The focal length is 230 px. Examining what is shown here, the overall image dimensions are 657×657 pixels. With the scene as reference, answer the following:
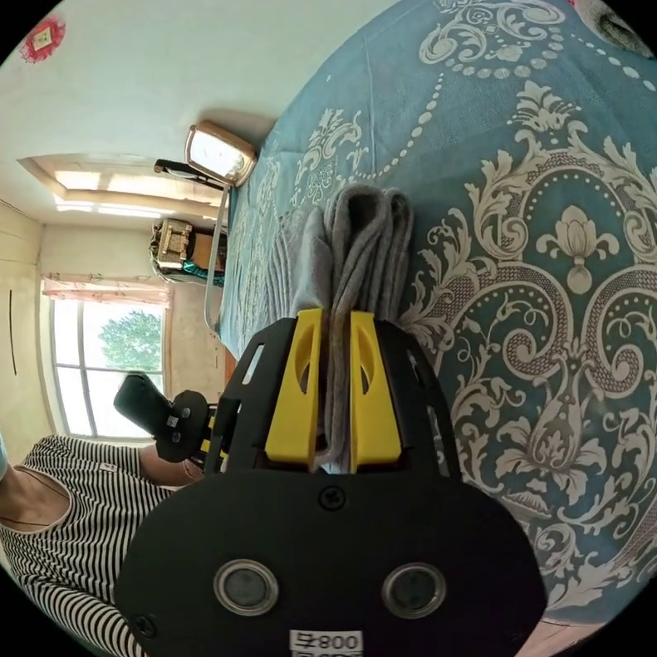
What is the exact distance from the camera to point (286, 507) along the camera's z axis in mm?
44

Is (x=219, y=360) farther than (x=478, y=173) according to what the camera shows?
Yes

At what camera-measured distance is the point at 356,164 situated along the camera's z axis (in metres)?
0.32

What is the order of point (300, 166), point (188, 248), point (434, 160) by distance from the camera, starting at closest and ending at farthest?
1. point (434, 160)
2. point (300, 166)
3. point (188, 248)

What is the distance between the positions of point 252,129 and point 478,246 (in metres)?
1.11

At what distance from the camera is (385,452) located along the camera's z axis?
0.06 m

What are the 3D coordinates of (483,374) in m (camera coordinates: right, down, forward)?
(0.126, 0.038, 0.162)

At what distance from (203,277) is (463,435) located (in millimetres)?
2934

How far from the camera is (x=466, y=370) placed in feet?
0.58

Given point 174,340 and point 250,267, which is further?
point 174,340

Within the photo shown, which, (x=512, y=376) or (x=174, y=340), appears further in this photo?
(x=174, y=340)

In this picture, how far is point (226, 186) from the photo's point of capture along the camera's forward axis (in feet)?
3.74

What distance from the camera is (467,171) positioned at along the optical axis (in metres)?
0.17

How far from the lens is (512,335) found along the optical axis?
0.475 feet

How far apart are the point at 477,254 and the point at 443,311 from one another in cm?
6.0

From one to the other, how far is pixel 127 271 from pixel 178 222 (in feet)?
4.17

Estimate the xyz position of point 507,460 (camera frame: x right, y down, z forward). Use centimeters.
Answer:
(14.0, 10.6, 13.4)

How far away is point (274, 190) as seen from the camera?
0.64m

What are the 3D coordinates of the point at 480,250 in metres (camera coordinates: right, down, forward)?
(0.129, -0.065, 0.165)

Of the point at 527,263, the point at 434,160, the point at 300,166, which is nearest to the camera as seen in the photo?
the point at 527,263

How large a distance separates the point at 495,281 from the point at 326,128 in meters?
0.48

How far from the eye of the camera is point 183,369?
10.271 ft

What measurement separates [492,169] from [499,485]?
10.56 inches
